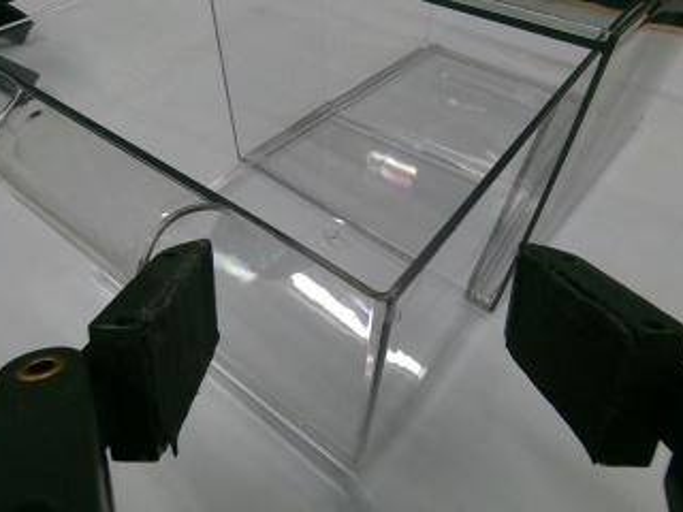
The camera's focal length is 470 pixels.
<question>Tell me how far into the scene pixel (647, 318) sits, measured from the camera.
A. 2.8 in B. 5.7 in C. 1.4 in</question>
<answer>A. 2.8 in</answer>
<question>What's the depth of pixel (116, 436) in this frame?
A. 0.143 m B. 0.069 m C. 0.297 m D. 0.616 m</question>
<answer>B. 0.069 m</answer>
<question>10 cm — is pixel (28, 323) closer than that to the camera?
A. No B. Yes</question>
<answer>A. No</answer>
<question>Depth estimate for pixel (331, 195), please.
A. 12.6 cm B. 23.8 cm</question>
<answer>B. 23.8 cm</answer>
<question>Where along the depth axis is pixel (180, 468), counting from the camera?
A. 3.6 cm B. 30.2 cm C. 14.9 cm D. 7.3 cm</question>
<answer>C. 14.9 cm</answer>
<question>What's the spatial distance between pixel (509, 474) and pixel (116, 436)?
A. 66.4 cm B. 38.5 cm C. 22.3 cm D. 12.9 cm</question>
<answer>D. 12.9 cm</answer>
